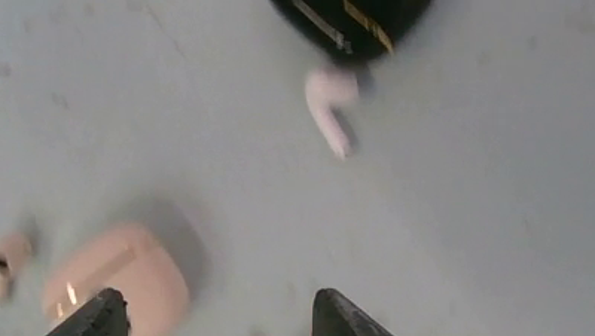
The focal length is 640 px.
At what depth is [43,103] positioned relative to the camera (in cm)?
25.1

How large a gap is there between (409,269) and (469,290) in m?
0.020

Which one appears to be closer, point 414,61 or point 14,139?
point 414,61

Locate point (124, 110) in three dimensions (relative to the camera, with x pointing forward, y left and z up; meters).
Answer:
(0.245, 0.068, 0.022)

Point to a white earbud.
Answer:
(329, 107)

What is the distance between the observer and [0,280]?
0.245m

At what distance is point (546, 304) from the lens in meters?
0.217

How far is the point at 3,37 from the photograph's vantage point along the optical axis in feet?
0.841

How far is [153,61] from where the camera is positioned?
245mm

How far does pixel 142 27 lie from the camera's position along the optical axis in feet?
0.808

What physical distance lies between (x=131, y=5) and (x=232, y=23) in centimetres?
4.2

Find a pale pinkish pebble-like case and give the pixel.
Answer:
[124,278]

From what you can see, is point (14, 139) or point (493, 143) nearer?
point (493, 143)

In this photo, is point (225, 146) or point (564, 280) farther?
point (225, 146)

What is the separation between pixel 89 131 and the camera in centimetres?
24.7

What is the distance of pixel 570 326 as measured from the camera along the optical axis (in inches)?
8.49

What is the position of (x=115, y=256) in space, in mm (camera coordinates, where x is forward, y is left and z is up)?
(219, 65, -31)

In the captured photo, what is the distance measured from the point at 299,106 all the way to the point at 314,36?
0.026 meters

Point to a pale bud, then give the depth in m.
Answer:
(11,262), 0.235 m

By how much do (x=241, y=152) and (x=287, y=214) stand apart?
0.029 meters
